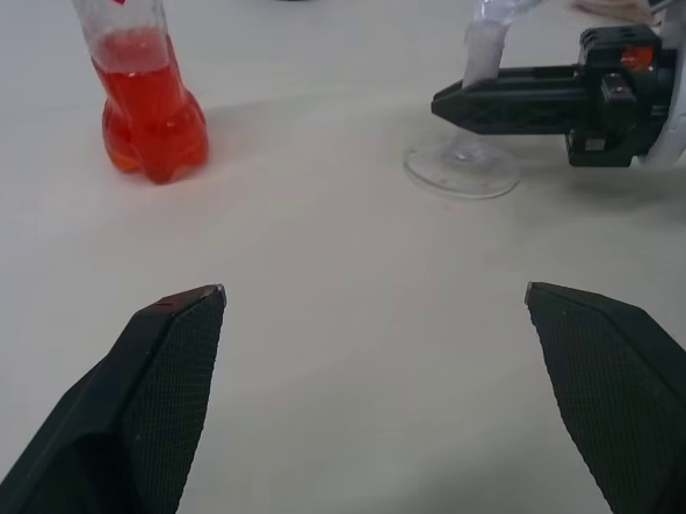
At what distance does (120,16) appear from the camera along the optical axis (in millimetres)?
202

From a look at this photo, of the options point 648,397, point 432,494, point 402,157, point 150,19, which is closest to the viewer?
point 648,397

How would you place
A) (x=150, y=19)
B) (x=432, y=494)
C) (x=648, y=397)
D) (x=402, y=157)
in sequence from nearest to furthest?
(x=648, y=397), (x=432, y=494), (x=150, y=19), (x=402, y=157)

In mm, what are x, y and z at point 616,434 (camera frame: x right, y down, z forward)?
(43, 28, 71)

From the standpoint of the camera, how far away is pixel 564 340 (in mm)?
88

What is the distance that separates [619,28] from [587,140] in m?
0.06

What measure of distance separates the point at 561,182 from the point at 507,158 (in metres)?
0.04

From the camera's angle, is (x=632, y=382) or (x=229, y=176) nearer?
(x=632, y=382)

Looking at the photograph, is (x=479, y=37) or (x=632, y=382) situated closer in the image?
(x=632, y=382)

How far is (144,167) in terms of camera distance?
0.26m

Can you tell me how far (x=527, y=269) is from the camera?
0.713ft

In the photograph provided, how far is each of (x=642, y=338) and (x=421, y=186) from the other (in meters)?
0.21

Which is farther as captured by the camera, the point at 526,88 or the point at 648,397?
the point at 526,88

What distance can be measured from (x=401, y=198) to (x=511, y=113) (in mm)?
74

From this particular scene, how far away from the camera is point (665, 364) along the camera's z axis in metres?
0.07

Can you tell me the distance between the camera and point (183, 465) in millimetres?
75

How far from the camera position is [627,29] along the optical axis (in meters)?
0.22

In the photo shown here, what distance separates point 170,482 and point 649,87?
24.2cm

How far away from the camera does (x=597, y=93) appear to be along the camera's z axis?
21.9 centimetres

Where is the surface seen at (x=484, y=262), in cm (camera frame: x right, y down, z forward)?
(6.9, 0.3, 22.2)

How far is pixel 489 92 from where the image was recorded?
0.788 ft

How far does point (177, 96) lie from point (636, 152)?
0.24 meters

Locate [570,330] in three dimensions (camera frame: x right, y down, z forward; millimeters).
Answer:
(43, 14, 86)
